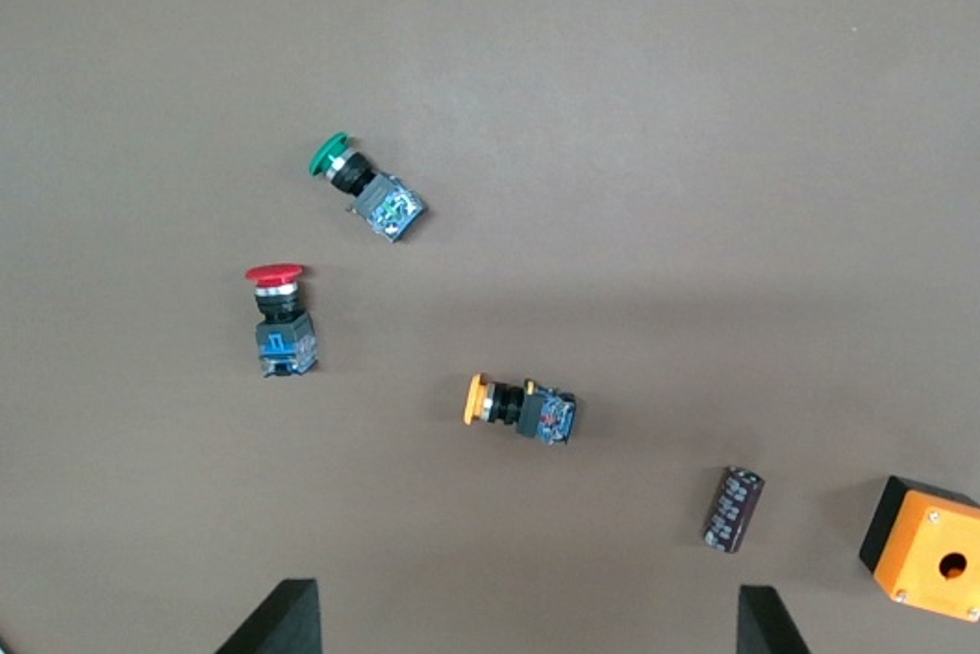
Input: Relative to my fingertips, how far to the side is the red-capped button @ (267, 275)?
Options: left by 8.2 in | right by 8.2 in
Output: left by 8.2 in
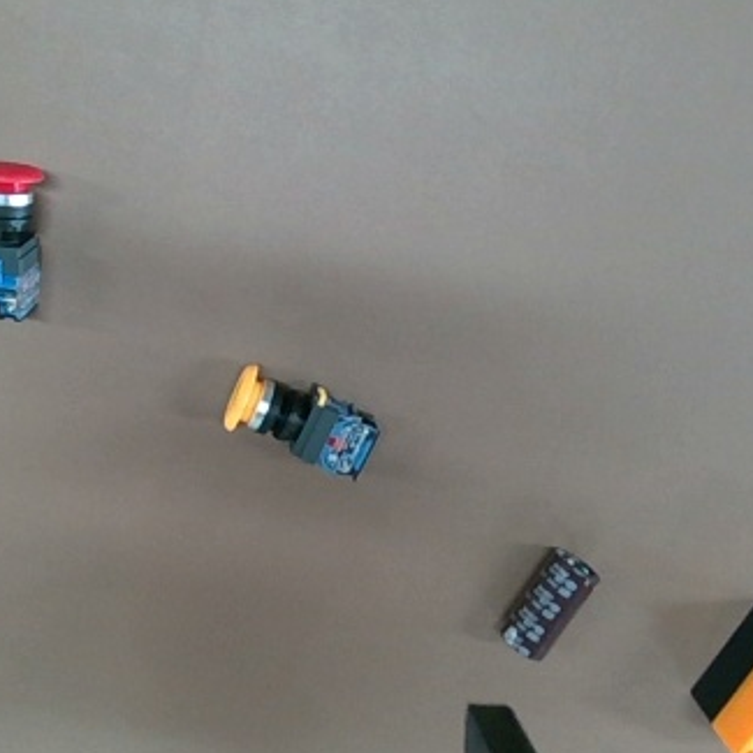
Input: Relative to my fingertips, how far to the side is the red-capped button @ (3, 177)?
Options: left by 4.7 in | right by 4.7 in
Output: left by 4.7 in
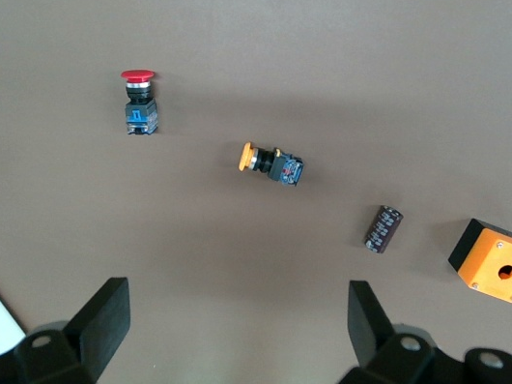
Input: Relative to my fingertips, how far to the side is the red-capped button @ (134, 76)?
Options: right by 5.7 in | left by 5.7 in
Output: left by 5.7 in
